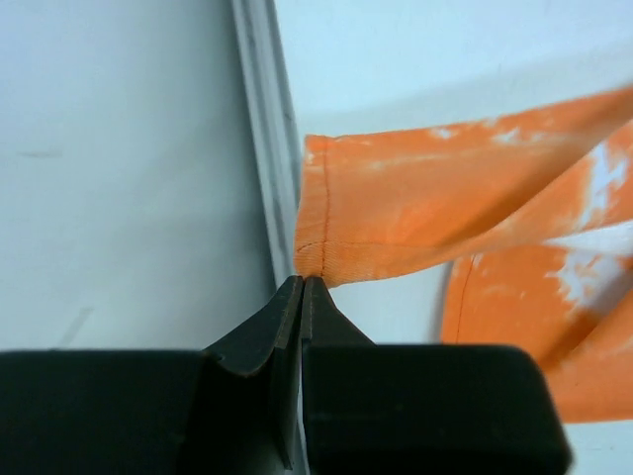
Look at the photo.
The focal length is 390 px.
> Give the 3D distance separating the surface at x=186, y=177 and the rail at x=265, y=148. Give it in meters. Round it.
0.08 meters.
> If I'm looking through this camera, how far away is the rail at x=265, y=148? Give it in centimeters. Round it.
39 centimeters.
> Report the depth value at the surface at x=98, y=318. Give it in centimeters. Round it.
26 centimeters.
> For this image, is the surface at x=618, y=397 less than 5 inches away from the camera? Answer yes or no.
No.
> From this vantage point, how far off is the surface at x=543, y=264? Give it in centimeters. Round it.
28 centimeters.
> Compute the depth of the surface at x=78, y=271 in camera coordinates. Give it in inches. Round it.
10 inches.
